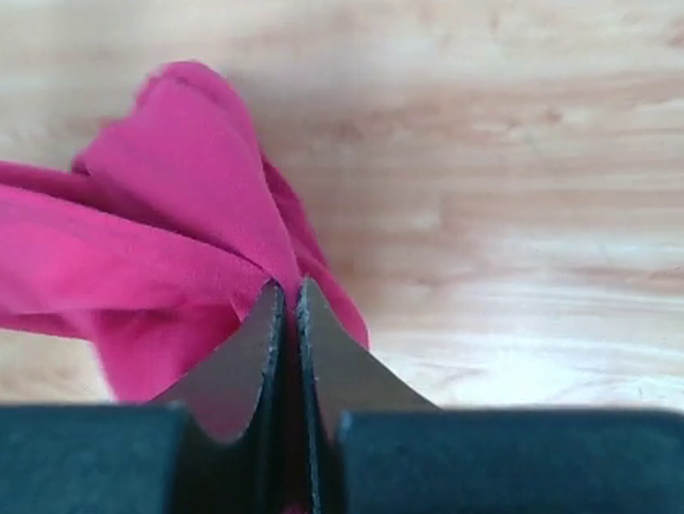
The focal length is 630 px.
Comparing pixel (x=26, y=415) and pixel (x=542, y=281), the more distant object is pixel (x=542, y=281).
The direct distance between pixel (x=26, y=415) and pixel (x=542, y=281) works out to 43.8 centimeters.
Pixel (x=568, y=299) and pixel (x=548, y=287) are 1.5 centimeters apart.
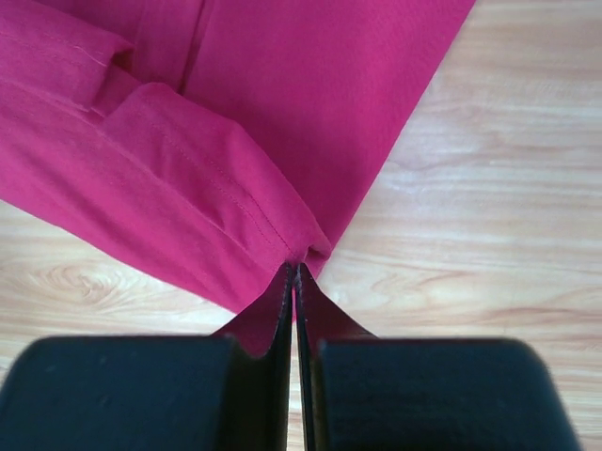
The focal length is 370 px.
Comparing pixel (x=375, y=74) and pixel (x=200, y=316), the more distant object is pixel (x=200, y=316).
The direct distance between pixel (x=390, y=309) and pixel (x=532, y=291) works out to 8.0 centimeters.
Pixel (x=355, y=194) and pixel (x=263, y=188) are 6.0 centimeters apart.
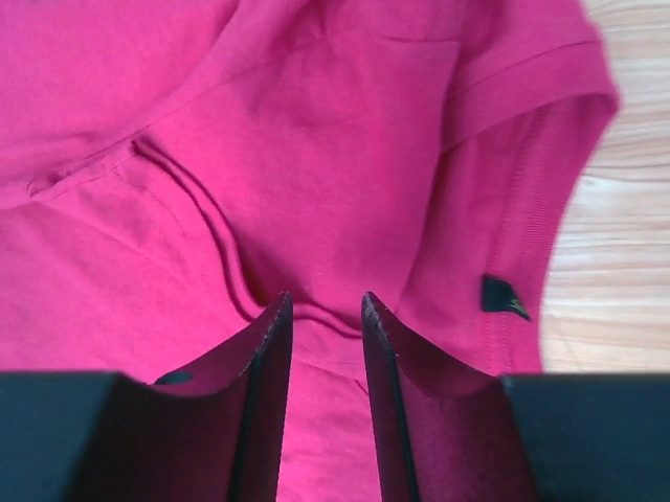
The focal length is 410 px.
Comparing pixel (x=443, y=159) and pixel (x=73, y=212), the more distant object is pixel (x=73, y=212).
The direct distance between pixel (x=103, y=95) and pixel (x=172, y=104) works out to 3.9 centimeters.
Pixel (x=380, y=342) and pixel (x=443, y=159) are 9.0 centimeters apart.
